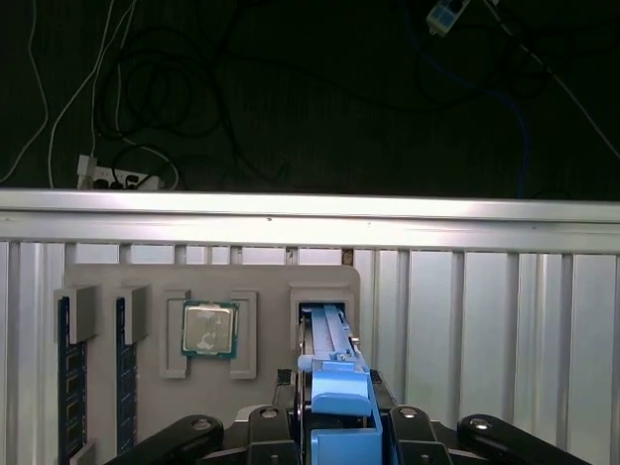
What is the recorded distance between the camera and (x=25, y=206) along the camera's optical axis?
0.28 metres

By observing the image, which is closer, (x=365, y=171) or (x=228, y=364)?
(x=228, y=364)

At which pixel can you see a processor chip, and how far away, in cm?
[208,328], 26.0 cm

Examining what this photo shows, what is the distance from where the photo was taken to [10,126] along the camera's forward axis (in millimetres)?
1113

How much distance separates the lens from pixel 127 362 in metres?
0.26

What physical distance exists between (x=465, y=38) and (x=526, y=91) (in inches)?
9.00

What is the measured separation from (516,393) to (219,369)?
0.21 meters

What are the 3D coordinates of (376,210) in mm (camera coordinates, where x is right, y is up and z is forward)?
(47, 16, 280)

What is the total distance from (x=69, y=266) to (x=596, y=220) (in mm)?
378

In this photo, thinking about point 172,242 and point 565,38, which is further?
point 565,38

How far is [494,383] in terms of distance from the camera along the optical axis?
28.2cm

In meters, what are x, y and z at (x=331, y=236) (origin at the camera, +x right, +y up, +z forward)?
(0.016, -0.003, 0.281)

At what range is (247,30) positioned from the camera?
3.584ft

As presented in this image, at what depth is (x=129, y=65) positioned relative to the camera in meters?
1.10

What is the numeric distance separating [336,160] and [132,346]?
90.5 centimetres

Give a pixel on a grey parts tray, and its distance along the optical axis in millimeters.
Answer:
[261,280], 273 millimeters

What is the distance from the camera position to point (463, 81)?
1.10 meters

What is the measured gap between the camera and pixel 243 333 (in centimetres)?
26.4

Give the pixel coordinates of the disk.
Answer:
(329, 339)
